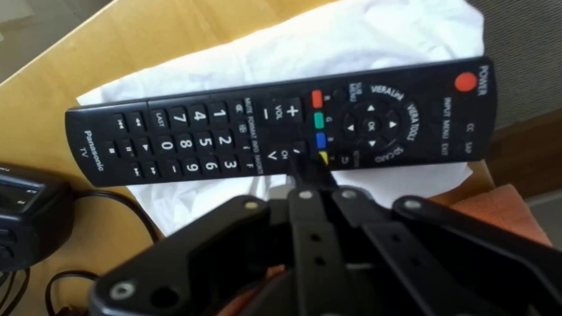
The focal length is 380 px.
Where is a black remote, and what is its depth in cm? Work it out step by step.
Position in the image: (285, 129)
Edge pixels: (74, 158), (497, 106)
Apparent size = sqrt((497 - 74)^2 + (158 - 106)^2) = 426 px
Actual size: about 21.4 cm
Depth = focal length * actual size / apparent size = 380 * 21.4 / 426 = 19.1 cm
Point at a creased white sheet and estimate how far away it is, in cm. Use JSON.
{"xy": [324, 48], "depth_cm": 18.6}
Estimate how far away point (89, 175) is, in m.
0.227
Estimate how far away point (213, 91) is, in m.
0.193
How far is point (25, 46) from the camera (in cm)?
67.5
